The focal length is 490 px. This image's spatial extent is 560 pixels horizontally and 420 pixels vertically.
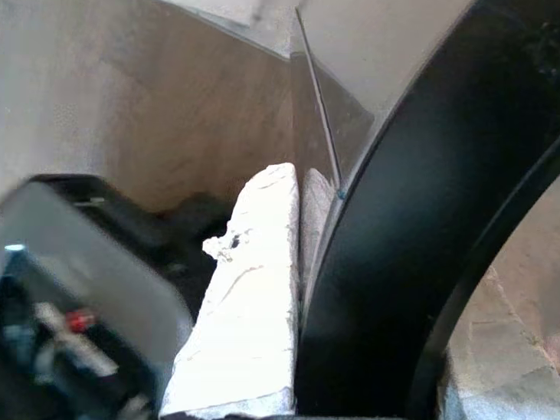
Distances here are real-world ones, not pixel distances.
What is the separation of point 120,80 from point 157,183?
0.184 meters

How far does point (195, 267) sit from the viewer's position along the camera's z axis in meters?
0.558

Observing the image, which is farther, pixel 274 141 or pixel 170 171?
pixel 170 171

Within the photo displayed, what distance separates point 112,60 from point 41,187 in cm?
33.3

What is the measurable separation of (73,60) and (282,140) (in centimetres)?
45.3

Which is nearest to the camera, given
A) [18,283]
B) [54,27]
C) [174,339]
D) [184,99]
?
[174,339]

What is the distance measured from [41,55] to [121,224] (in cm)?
54.1

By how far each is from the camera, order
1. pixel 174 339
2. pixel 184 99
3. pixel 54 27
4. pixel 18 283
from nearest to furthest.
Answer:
pixel 174 339, pixel 18 283, pixel 184 99, pixel 54 27

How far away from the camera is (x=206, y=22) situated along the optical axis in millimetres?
739

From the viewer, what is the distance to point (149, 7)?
0.793m

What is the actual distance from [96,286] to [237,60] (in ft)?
1.223

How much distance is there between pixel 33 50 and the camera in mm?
947

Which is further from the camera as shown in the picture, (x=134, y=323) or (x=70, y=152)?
(x=70, y=152)

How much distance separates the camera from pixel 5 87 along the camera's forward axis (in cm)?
100.2

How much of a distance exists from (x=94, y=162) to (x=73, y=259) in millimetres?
393

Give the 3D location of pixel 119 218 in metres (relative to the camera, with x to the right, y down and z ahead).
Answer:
(-0.186, 0.010, 0.582)

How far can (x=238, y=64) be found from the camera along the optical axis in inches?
28.28

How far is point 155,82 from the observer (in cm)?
80.4

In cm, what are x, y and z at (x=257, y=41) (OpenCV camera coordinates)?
(-3.2, -23.4, 69.6)

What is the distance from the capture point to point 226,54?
0.727m

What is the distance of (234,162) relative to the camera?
0.742 meters

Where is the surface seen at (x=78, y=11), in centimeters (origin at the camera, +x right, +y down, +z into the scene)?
(-34.9, -34.4, 87.4)

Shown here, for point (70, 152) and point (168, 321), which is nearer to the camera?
point (168, 321)
